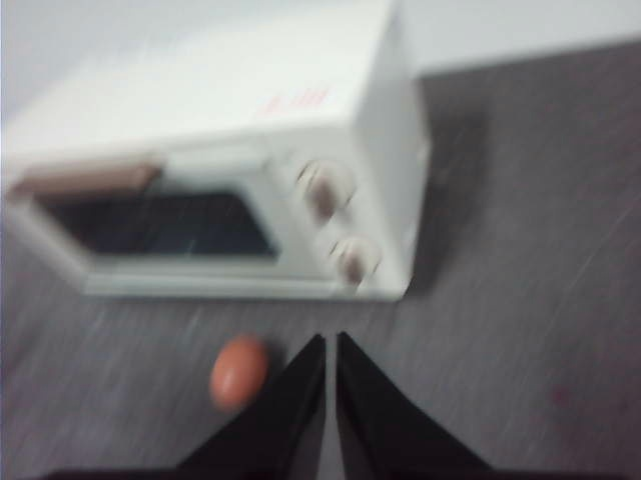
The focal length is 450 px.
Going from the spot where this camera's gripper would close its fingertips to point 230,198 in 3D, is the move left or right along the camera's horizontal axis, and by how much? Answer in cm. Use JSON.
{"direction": "left", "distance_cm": 7.4}

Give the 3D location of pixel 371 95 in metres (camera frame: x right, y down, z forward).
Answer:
(0.027, -0.090, 0.285)

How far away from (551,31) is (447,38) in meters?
0.136

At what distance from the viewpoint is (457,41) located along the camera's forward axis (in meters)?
0.649

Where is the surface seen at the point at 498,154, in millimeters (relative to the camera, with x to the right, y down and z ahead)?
(187, -93, 500)

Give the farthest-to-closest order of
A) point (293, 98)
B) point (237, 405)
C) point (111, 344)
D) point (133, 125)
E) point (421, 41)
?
point (421, 41) > point (111, 344) > point (237, 405) > point (133, 125) > point (293, 98)

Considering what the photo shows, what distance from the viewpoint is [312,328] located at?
0.407 meters

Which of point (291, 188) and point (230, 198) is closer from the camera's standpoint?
point (291, 188)

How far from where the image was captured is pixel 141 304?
49.5 centimetres

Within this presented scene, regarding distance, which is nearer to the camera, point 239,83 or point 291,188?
point 291,188

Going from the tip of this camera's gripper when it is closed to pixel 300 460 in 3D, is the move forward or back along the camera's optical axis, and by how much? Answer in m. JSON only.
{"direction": "back", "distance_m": 0.042}

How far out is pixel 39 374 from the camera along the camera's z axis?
1.522 ft

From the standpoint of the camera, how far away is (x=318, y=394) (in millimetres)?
98

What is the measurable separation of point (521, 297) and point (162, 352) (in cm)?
33.0

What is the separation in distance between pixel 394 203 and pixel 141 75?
257 millimetres

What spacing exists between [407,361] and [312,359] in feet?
0.893

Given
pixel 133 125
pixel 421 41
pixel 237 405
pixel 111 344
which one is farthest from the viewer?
pixel 421 41

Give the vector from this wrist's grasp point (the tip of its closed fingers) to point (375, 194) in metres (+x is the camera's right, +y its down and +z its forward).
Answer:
(0.029, -0.058, 0.167)

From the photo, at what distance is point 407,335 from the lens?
374 mm

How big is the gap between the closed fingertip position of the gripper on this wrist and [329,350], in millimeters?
271

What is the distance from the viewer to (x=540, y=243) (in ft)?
1.316

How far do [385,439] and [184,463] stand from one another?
0.031 metres

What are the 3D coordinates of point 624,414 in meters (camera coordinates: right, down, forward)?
(0.189, 0.113, 0.289)

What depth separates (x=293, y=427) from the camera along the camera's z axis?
0.076 m

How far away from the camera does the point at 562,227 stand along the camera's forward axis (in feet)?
1.335

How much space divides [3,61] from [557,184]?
3.308 feet

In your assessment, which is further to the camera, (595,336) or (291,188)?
(595,336)
